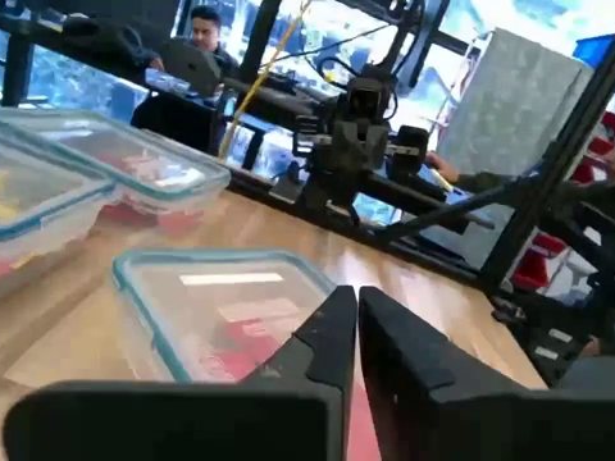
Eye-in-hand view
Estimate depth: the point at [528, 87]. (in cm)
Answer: 285.4 cm
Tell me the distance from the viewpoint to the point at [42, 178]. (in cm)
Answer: 40.1 cm
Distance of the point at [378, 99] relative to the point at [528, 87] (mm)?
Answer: 2810 mm
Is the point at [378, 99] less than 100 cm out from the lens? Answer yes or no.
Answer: yes
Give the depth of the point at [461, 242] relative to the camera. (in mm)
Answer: 874 mm
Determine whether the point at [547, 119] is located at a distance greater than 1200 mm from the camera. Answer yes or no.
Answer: yes
